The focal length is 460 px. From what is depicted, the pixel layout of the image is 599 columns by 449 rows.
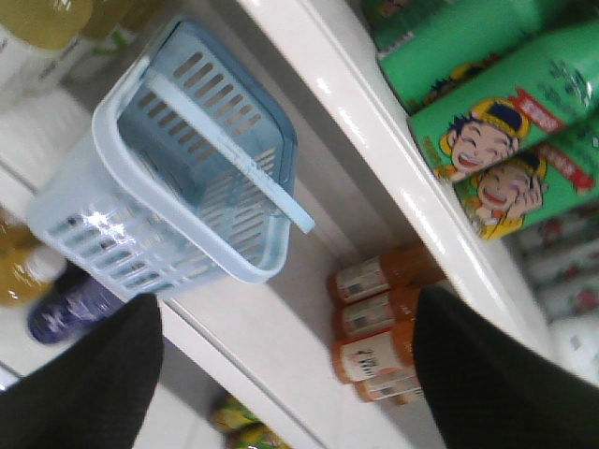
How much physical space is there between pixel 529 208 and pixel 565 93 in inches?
4.44

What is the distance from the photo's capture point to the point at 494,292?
1.362 feet

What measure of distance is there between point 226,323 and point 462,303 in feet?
1.57

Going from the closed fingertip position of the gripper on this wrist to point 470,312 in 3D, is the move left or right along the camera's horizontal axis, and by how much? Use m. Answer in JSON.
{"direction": "right", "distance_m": 0.039}

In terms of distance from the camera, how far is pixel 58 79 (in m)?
0.48

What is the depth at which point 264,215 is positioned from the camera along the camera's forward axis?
0.46 meters

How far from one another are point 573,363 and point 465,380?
0.58 m

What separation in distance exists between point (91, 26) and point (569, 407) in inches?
17.93

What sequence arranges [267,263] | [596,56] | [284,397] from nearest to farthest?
1. [596,56]
2. [267,263]
3. [284,397]

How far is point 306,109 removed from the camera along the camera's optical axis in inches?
28.12

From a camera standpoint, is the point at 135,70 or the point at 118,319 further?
the point at 135,70

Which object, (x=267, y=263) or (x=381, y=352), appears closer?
(x=267, y=263)

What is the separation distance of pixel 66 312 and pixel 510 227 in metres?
0.51

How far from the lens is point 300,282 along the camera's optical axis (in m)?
0.73

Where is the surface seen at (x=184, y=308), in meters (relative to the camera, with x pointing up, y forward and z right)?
(-0.113, 0.514, -0.116)

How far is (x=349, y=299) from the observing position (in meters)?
0.77

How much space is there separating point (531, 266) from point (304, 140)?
38.2cm

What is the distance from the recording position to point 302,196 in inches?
31.68

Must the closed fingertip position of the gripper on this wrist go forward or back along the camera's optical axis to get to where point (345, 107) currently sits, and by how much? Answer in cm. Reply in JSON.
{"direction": "forward", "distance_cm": 19.6}

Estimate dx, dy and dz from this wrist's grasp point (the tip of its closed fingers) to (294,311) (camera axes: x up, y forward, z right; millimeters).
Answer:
(-125, 563, 7)

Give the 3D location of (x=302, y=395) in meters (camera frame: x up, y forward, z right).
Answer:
(-0.250, 0.614, 0.018)

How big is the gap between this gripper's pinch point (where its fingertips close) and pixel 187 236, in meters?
0.23

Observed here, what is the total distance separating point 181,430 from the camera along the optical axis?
764mm

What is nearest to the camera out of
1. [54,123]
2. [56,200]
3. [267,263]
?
[56,200]

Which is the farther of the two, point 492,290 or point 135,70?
point 492,290

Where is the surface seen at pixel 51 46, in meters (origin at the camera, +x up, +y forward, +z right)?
(0.131, 0.378, -0.194)

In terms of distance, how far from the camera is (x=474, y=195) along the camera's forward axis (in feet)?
1.35
